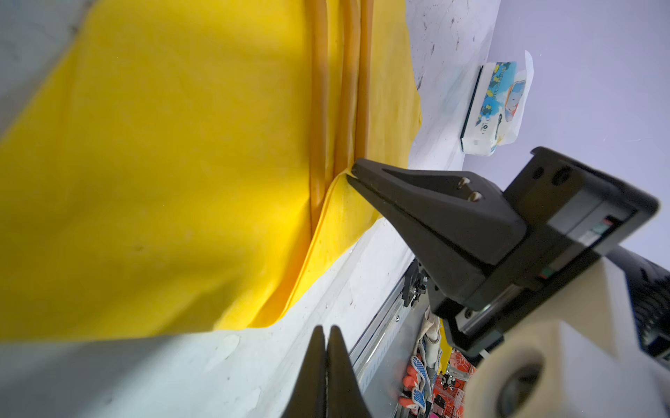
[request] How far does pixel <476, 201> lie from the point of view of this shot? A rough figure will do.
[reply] 12 cm
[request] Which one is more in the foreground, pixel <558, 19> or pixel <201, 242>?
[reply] pixel <201, 242>
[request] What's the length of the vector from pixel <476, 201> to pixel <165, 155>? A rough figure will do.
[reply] 13 cm
